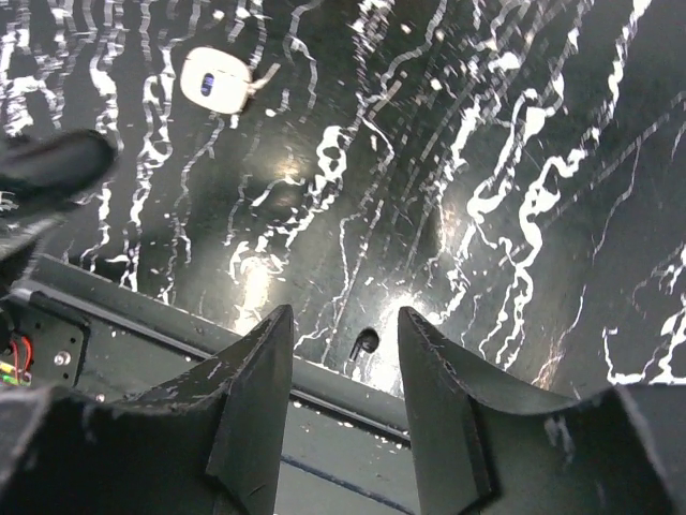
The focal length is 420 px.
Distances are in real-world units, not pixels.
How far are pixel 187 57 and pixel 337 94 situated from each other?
135 millimetres

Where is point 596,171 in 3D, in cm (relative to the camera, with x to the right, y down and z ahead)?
(19.0, -6.9, 31.7)

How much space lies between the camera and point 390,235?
351 millimetres

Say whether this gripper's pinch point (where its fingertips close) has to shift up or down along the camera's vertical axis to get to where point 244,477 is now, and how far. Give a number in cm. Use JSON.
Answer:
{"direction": "down", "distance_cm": 2.4}

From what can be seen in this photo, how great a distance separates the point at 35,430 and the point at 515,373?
1.210 feet

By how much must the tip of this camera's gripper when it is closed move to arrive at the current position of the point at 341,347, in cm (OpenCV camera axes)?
(-0.3, 5.6, 22.4)

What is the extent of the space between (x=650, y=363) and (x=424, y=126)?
10.31 inches

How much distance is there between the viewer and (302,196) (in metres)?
0.36

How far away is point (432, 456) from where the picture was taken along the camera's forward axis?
9.0cm

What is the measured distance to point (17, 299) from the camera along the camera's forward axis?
0.41 metres

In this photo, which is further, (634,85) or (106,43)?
(106,43)

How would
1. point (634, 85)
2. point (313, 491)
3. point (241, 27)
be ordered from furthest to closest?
point (313, 491) > point (241, 27) > point (634, 85)

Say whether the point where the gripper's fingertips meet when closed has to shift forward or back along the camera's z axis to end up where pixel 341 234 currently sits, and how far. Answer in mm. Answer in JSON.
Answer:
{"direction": "forward", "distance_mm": 208}

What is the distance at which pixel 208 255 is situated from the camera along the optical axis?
38.0 centimetres

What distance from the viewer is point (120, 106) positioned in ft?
1.22

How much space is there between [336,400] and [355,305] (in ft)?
0.31

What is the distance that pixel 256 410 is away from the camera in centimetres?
9.4

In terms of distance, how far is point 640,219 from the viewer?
31.8cm

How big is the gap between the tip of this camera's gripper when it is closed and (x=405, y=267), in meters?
0.21

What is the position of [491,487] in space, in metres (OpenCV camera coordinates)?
(0.021, 0.033, 0.060)

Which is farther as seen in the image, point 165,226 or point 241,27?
point 165,226

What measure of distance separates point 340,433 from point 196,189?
257 millimetres

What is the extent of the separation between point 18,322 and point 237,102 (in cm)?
31.3

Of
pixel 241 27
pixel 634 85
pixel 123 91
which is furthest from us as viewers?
pixel 123 91

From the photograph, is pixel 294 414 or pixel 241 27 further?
pixel 294 414

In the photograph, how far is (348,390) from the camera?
381 mm

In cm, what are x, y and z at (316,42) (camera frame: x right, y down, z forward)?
(-2.5, -17.7, 33.6)
